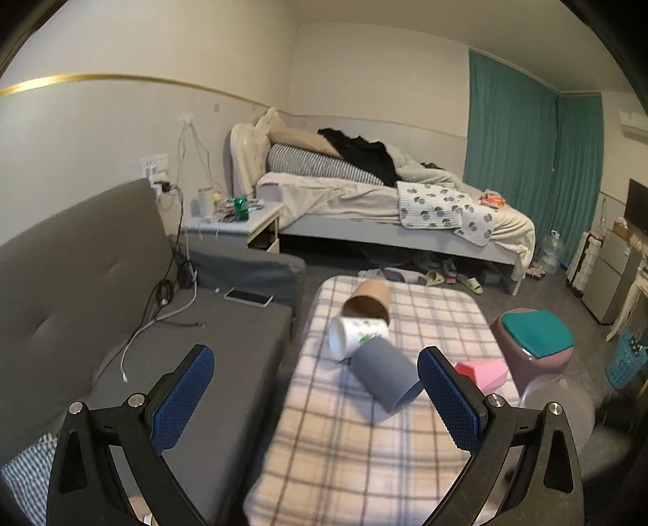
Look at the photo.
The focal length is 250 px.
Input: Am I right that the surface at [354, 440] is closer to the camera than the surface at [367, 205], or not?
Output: yes
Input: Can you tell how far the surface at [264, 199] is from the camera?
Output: 1.51 m
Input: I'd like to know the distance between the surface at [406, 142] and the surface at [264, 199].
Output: 1.95 m
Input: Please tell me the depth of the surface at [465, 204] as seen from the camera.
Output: 1.33 m
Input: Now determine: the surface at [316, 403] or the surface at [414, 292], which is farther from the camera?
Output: the surface at [414, 292]
